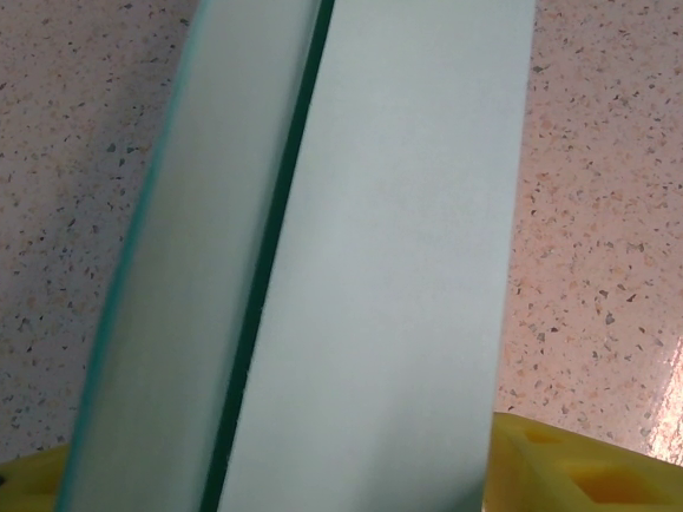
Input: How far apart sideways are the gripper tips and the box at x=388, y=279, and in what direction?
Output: 0.7 cm to the right
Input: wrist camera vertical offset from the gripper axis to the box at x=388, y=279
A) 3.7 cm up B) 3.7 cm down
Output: A
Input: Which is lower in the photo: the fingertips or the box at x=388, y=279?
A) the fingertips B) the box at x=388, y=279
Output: A
